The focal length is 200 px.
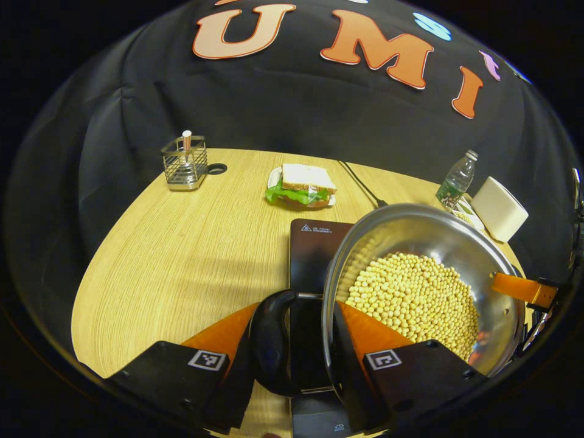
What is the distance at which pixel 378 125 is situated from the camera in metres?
0.462

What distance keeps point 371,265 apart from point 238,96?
51.8 cm

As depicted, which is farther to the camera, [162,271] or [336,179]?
[336,179]

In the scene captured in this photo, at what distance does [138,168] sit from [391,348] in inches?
32.95

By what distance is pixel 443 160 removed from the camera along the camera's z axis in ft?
1.706

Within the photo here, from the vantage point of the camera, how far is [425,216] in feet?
0.590

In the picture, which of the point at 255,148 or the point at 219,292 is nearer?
the point at 219,292

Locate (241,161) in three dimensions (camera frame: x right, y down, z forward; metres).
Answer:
(-0.131, -0.169, 0.470)

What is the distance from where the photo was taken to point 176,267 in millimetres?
218

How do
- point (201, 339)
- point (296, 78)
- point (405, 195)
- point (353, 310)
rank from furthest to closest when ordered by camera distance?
point (405, 195)
point (296, 78)
point (353, 310)
point (201, 339)

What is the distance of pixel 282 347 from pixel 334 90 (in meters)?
0.562

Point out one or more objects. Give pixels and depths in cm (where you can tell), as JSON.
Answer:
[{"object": "wire basket", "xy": [184, 163]}, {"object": "plate", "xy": [275, 177]}, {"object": "black induction cooktop", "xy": [312, 249], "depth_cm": 19.7}, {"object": "steel pot", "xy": [421, 234], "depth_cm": 19.1}]

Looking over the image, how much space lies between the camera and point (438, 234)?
189 millimetres

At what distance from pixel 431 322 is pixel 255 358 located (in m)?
0.170

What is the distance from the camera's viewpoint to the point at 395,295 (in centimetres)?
15.3

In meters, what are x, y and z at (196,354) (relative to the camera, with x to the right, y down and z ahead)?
(-0.040, 0.064, 0.054)

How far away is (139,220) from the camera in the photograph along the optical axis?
0.881 ft

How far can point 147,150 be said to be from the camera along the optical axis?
19.61 inches
